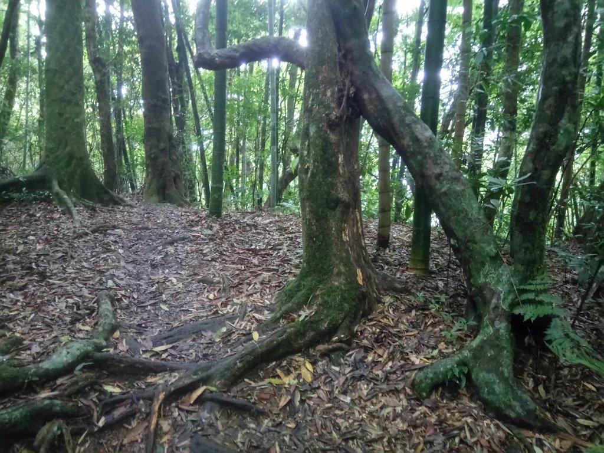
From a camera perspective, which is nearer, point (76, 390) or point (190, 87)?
point (76, 390)

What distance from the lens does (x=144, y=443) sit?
2.57 m

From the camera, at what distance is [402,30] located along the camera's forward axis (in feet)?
37.3

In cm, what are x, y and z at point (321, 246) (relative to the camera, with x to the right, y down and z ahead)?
(19, 20, 393)

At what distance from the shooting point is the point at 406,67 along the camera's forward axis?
11086 millimetres

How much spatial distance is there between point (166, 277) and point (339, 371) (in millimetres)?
2570

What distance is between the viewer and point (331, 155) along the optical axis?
155 inches

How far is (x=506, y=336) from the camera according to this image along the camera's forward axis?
9.88 feet

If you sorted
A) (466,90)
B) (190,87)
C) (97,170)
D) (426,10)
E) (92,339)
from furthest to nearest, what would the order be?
(97,170) → (190,87) → (426,10) → (466,90) → (92,339)

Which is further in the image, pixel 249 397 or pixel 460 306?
pixel 460 306

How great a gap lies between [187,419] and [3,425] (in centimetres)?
107

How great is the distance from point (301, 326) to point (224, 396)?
90 cm

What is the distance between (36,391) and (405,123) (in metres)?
3.64

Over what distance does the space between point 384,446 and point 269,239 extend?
3792 mm

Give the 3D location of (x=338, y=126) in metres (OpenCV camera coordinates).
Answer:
(0.37, -1.00, 3.96)

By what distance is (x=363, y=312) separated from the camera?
152 inches

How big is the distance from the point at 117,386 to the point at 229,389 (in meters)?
0.84

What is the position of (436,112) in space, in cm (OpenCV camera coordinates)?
(140, -119, 414)

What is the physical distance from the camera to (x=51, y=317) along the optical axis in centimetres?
369

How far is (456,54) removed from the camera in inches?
239

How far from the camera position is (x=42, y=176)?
7.07 m

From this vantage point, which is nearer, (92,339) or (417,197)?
(92,339)

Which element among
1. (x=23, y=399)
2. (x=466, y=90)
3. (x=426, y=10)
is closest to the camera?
(x=23, y=399)
